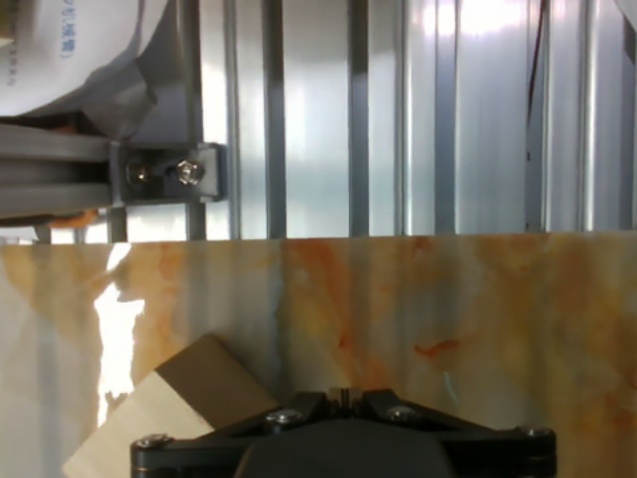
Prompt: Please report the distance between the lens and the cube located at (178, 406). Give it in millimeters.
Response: 238 mm

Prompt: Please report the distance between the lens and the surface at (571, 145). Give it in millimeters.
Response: 259 mm

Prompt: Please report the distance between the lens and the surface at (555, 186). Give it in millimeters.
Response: 262 mm

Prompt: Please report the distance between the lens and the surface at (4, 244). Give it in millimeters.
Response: 313 mm

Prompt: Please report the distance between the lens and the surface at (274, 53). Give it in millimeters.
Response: 282 mm

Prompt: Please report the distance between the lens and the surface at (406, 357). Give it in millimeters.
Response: 280 mm

